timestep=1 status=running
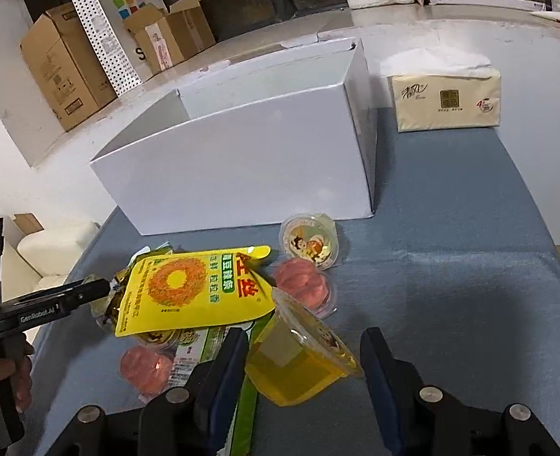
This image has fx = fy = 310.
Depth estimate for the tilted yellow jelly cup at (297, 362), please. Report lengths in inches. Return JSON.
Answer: {"value_in": 3.9}
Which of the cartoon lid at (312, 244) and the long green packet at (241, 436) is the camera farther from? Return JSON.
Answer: {"value": "cartoon lid"}
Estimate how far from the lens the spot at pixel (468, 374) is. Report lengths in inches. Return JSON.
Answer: {"value_in": 5.4}
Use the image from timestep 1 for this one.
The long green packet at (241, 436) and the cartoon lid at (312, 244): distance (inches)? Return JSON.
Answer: {"value_in": 5.5}
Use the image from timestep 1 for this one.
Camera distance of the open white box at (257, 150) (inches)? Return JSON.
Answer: {"value_in": 9.2}
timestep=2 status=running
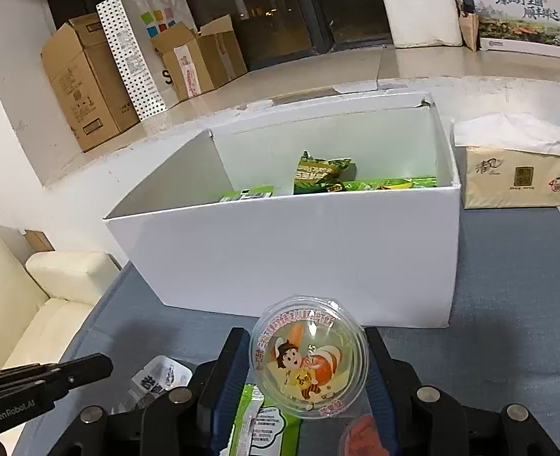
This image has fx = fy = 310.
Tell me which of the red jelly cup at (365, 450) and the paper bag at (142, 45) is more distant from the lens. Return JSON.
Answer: {"value": "paper bag"}
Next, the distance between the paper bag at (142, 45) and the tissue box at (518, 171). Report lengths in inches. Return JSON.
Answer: {"value_in": 33.1}
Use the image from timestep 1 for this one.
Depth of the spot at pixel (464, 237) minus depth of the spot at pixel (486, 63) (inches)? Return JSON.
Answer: {"value_in": -1.6}
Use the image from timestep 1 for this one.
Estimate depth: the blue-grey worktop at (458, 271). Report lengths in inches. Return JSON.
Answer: {"value_in": 7.4}
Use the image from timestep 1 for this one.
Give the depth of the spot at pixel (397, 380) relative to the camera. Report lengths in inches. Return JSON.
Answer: {"value_in": 2.9}
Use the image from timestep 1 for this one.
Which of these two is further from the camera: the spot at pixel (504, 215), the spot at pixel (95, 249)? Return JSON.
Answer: {"value": "spot at pixel (95, 249)"}
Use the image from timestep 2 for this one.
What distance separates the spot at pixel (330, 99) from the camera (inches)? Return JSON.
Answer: {"value_in": 13.5}
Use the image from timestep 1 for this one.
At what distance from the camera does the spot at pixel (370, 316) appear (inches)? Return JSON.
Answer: {"value_in": 7.5}
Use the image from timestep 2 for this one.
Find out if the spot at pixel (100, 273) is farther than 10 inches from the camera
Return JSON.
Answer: {"value": true}
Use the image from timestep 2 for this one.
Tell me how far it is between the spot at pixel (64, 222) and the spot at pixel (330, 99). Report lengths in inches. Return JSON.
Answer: {"value_in": 33.7}
